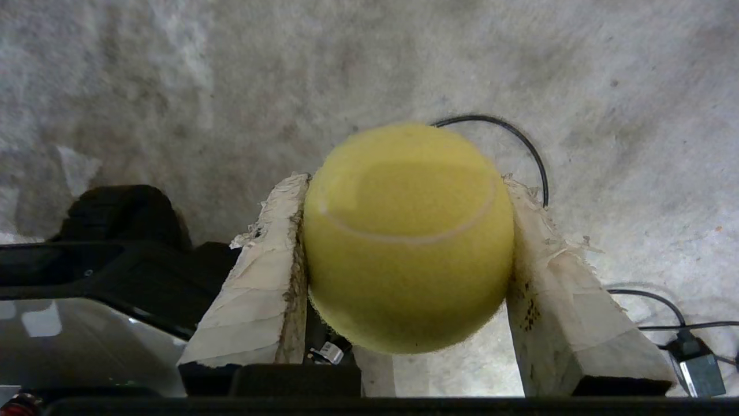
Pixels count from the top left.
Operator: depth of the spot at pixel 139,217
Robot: Approximately 44.0 cm.
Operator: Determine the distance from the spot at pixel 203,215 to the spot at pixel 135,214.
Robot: About 8.5 cm apart.
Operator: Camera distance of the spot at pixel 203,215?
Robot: 50.5 cm from the camera.
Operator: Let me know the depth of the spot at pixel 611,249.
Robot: Looks like 51.0 cm.
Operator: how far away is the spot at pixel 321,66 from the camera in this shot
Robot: Roughly 41.2 cm.
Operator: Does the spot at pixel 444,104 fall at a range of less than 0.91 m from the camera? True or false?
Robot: true
